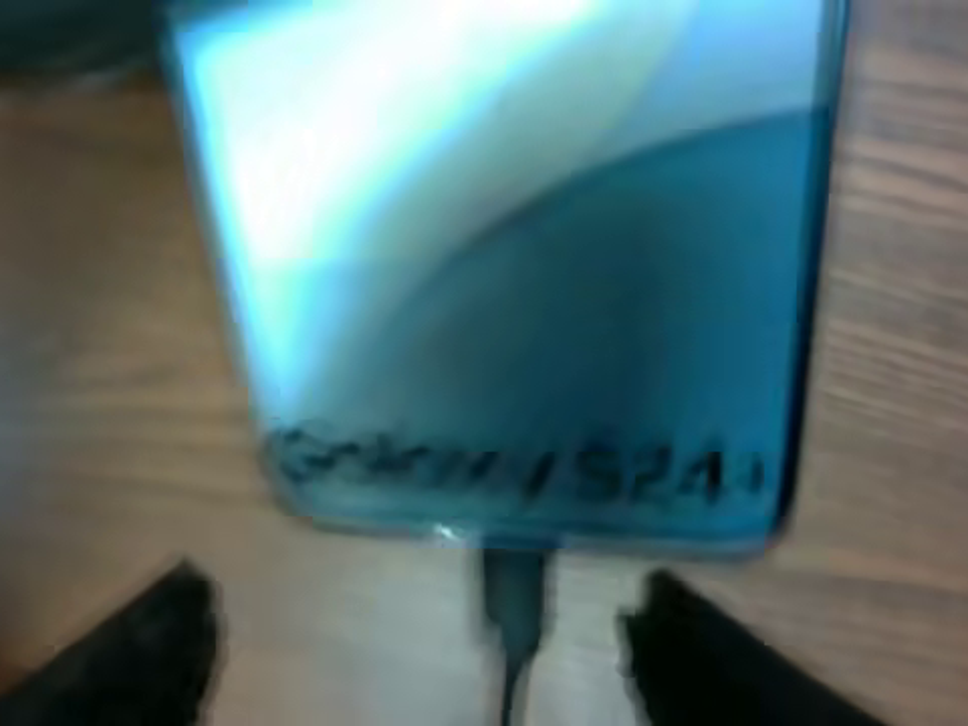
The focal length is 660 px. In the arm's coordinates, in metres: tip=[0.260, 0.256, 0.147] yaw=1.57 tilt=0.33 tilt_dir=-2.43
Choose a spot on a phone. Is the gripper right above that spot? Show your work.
Phone: pixel (511, 178)
Going straight down, the gripper lands at: (528, 379)
Offset right in the picture: about 0.011 m, ignoring height (the point only appears left of the landing spot because of the viewpoint)
Offset up in the picture: about 0.059 m
Picture right, in the arm's axes = (cos(yaw), sin(yaw)) = (cos(1.57), sin(1.57)) = (0.001, 1.000)
Picture up, in the arm's axes = (-sin(yaw), cos(yaw)) = (-1.000, 0.001)
Move = offset right * picture right + offset up * picture up = 0.011 * (0.001, 1.000) + 0.059 * (-1.000, 0.001) = (-0.059, 0.011) m
Goal = tip + move = (0.260, 0.256) + (-0.059, 0.011) = (0.201, 0.267) m
Distance to move = sqrt((-0.059)^2 + 0.011^2) = 0.060 m
Lined up (within 0.02 m)? 0.060 >= 0.02, so no
